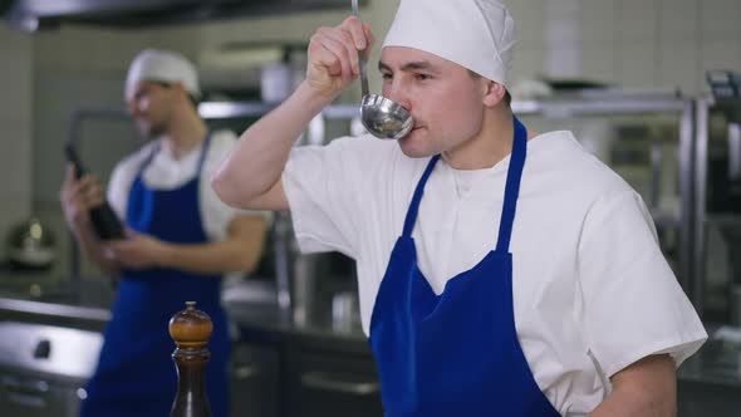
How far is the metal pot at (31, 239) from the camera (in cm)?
477.3
